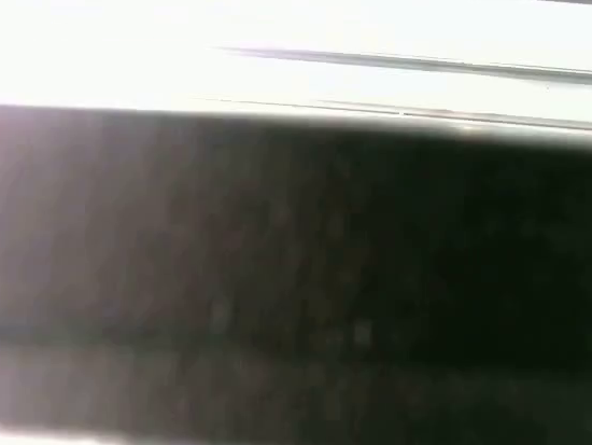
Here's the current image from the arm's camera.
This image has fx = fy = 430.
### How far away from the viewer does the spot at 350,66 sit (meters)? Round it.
0.19 m

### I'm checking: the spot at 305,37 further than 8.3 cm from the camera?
yes

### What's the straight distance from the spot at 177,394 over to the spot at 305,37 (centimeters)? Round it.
16 cm

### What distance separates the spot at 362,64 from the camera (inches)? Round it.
8 in

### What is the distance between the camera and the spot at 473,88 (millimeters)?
191 mm

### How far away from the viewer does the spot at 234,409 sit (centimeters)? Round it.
16 cm

